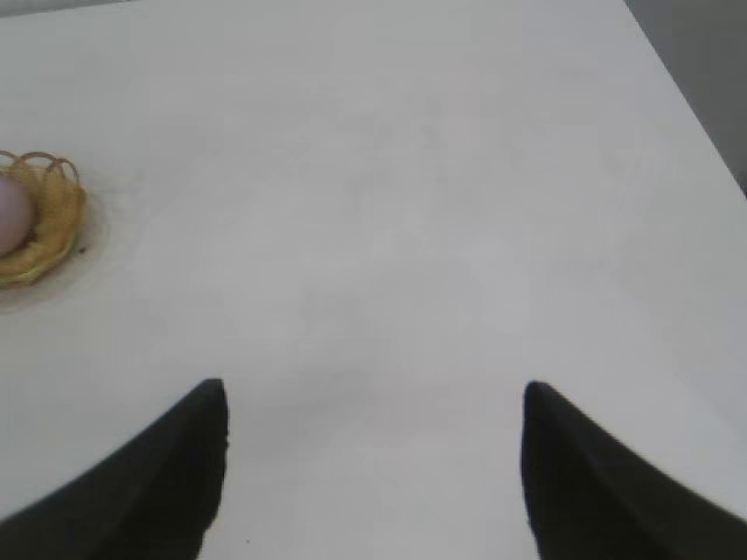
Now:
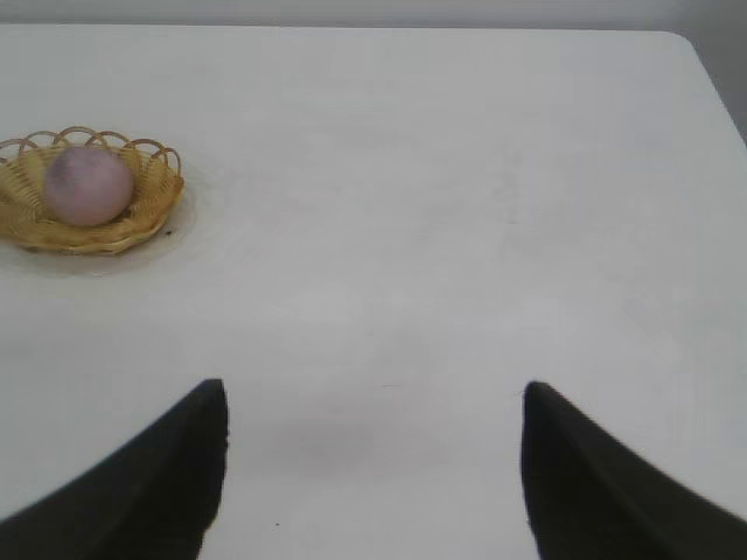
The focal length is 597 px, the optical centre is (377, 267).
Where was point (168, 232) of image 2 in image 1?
[81, 250]
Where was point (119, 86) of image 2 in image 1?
out of view
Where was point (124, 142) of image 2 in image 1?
[12, 160]
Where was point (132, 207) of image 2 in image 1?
[37, 228]
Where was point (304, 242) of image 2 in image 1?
[227, 235]
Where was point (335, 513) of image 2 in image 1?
[303, 513]
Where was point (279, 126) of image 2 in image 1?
[181, 111]
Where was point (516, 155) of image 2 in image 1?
[432, 104]
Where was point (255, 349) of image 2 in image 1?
[194, 359]
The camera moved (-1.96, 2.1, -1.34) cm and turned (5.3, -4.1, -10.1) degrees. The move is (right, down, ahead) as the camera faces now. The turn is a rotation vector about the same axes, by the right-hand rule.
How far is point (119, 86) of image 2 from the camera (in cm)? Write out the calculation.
In image 1: out of view, so can't triangulate
Estimated depth ≈ 61.5 cm
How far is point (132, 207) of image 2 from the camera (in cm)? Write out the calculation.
In image 1: (37, 228)
Lens distortion: small
Without the rotation = (37, 228) rotated by (-5.3, 4.1, 10.1) degrees = (100, 231)
Shift in x = 100 - 132 = -32 px
Pixels from centre = 100 - 377 = -277 px
Depth = (focal length · move right - pixels from centre · move ahead) / shift = (597 · (-1.96) - (-277) · (-1.34)) / (-32) = (-1170.12 - 371.18) / (-32) = -1541.3 / (-32) = 48.2 cm
